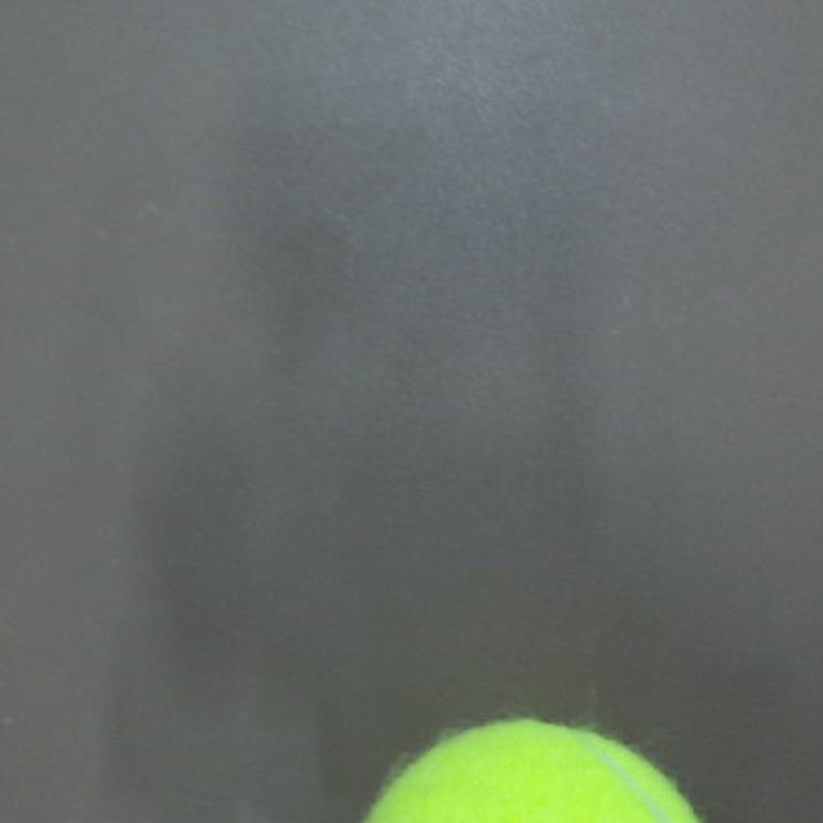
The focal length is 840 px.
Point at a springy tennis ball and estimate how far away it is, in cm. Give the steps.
Pixel: (515, 798)
Edge pixels: (380, 797), (681, 797)
Size in the image = 681 - 380 = 301 px
True size ≈ 5.4 cm
Distance = focal length * true size / size in the image = 840 * 5.4 / 301 = 15.1 cm
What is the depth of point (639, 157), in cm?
21.5
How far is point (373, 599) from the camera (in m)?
0.192
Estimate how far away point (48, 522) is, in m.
0.191
